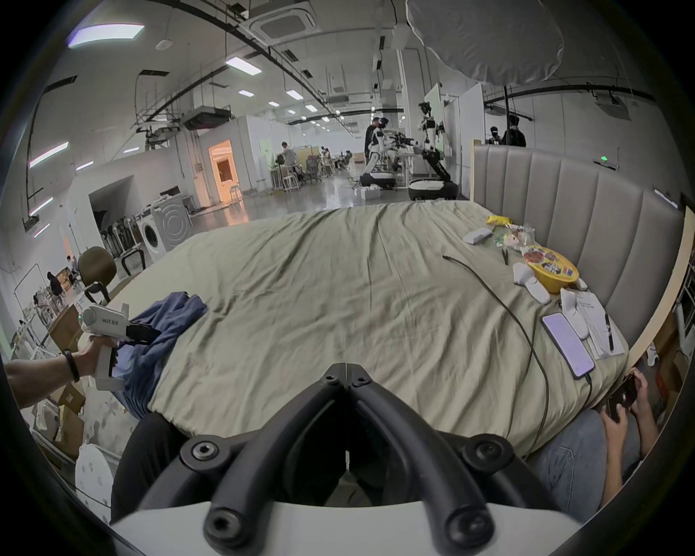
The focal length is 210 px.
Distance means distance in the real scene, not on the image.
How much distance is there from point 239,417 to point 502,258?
2.393ft

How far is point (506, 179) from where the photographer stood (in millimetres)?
682

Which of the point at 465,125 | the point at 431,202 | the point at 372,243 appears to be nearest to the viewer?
the point at 372,243

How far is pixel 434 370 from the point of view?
279 millimetres

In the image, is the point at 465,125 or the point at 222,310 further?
the point at 465,125

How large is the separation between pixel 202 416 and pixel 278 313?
0.861 ft

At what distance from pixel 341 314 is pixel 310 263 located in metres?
0.240

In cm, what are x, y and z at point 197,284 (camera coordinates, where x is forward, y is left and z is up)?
(58.3, 51.3, -2.1)

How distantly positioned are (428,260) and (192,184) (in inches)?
327.21

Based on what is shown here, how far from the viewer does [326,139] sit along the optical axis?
6169mm

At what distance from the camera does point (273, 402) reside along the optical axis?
0.260 metres

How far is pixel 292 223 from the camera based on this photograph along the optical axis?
0.977 m

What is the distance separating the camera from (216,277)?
0.600 m

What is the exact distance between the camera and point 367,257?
23.40 inches

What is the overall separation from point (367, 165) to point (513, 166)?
363.2 cm

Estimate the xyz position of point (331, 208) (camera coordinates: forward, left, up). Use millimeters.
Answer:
(3340, 284, 1182)

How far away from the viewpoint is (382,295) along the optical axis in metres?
0.445

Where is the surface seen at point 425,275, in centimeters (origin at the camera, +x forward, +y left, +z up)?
(48.6, -19.3, 0.7)

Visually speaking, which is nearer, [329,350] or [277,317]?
[329,350]

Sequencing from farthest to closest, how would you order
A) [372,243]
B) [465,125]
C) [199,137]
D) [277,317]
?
1. [199,137]
2. [465,125]
3. [372,243]
4. [277,317]

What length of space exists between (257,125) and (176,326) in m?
8.114

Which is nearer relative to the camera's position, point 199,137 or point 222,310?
point 222,310

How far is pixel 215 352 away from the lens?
342 millimetres
